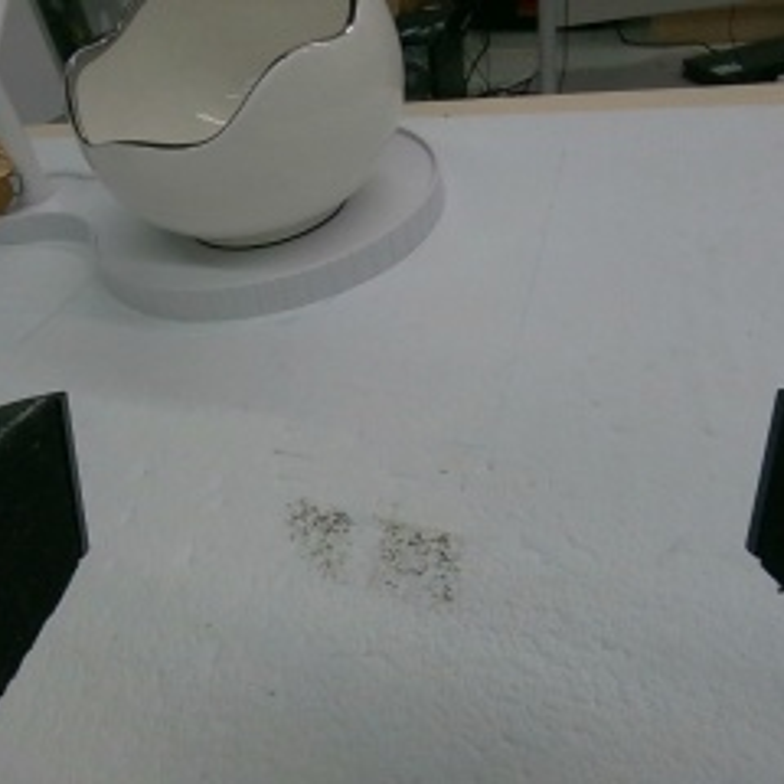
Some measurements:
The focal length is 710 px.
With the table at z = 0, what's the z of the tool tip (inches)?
The drop is 3 in.

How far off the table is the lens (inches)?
The camera is at 6 in.

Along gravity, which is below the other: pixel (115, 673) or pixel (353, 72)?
It's pixel (115, 673).

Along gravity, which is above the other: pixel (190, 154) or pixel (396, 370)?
Pixel (190, 154) is higher.

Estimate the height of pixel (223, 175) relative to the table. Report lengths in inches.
Its height is 2 in.

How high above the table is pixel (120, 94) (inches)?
Its height is 3 in.

